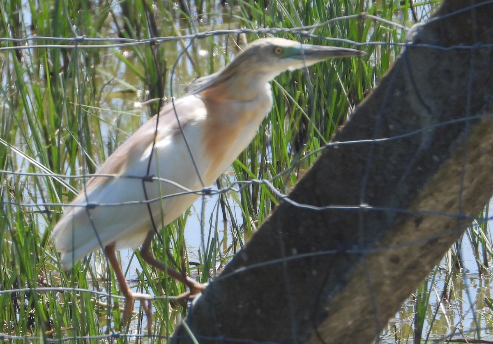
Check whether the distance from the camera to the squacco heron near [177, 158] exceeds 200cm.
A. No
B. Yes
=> A
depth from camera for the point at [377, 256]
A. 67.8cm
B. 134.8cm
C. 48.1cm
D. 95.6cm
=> A
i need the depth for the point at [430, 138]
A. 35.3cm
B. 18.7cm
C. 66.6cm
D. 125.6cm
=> C
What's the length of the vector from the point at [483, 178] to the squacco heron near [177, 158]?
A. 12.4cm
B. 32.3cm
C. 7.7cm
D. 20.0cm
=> B
